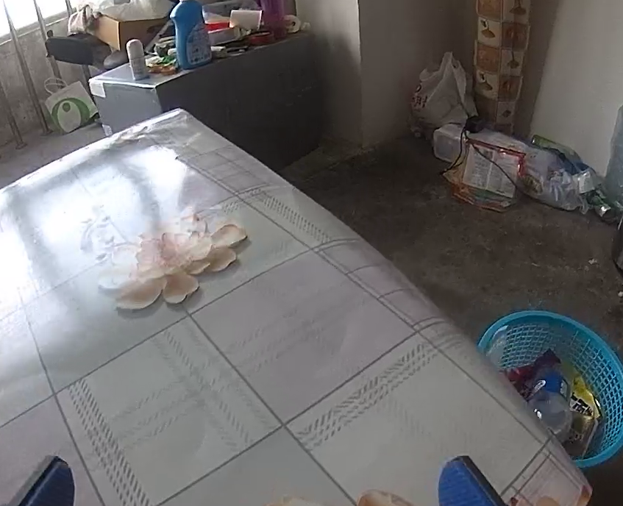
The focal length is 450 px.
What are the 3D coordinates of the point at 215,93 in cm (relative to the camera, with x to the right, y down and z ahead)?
(-22.7, -41.3, 108.4)

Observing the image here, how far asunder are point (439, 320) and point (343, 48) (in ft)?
4.10

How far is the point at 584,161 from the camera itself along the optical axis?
1.43 metres

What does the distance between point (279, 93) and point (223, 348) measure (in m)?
1.14

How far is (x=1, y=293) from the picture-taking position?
304 millimetres

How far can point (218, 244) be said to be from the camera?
331 millimetres

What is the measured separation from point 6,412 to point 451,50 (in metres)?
1.69

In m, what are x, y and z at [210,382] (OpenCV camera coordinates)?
(-0.055, 0.070, 0.236)

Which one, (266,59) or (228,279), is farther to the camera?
(266,59)

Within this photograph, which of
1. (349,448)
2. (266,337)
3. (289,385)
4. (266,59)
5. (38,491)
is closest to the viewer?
(38,491)

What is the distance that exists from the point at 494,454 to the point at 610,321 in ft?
3.01

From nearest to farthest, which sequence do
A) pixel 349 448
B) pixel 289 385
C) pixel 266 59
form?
pixel 349 448, pixel 289 385, pixel 266 59

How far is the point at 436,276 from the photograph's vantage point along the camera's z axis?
1.00 m

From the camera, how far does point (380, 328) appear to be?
264 millimetres

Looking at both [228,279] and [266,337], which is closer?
[266,337]

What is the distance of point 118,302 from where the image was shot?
288 mm

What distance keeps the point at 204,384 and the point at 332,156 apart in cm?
128.7

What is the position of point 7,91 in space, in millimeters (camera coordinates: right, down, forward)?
(-1424, -878, 1766)

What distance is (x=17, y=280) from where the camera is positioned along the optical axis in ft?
1.03

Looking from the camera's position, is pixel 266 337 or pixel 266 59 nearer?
pixel 266 337

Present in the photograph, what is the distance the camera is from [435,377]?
235 millimetres

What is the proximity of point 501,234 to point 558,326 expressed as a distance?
55.2 centimetres

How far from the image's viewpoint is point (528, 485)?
0.18m
